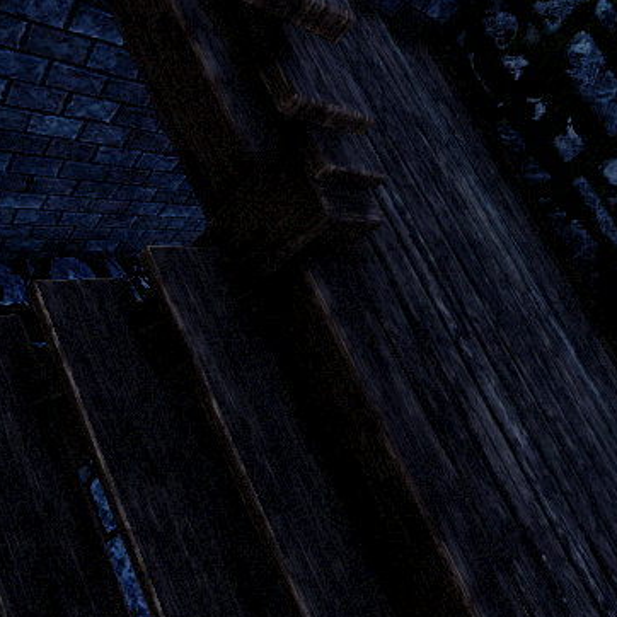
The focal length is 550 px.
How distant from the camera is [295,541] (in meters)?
1.54

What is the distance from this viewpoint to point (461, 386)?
232 centimetres

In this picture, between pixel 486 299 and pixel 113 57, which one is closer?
pixel 486 299

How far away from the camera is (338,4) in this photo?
1184mm

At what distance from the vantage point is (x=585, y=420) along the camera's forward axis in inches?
121

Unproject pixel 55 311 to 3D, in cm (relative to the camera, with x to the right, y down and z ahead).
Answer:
(-78, 1, 161)

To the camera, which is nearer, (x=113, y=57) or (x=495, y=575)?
(x=495, y=575)

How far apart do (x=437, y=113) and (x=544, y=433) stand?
231 cm

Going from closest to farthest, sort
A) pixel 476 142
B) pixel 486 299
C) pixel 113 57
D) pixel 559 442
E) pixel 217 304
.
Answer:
1. pixel 217 304
2. pixel 559 442
3. pixel 486 299
4. pixel 113 57
5. pixel 476 142

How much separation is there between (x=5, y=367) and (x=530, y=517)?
79.3 inches

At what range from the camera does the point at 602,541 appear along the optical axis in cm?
249

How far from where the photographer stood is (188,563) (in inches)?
57.6

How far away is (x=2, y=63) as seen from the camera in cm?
308

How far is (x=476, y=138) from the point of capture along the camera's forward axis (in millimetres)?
4354

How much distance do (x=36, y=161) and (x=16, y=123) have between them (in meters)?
0.38

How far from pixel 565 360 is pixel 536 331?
28 centimetres

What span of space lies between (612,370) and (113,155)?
12.4 feet

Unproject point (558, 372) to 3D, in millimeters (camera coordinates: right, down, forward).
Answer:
(1336, 379, 3155)

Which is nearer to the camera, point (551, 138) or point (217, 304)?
point (217, 304)

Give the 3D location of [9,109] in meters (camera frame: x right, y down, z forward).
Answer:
(-1.84, -1.19, 3.34)

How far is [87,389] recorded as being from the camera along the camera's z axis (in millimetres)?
1541

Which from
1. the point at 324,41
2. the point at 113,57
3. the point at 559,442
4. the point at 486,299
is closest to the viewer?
the point at 324,41

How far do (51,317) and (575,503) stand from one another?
232 cm
